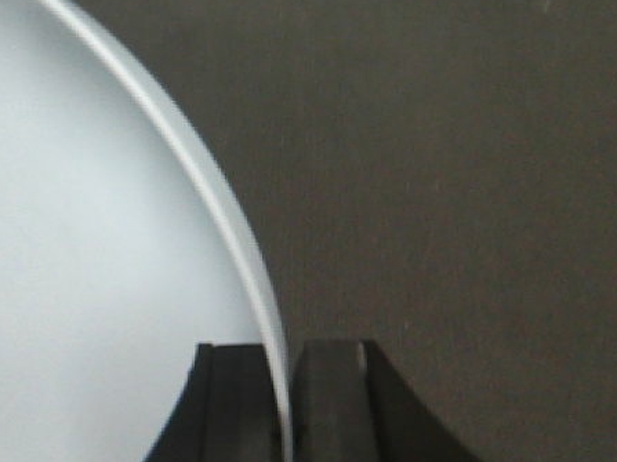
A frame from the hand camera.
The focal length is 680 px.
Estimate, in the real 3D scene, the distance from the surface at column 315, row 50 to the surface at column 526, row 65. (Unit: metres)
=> 0.191 metres
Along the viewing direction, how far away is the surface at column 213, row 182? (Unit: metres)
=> 0.115 metres
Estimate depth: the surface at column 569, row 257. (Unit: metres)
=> 0.452 metres
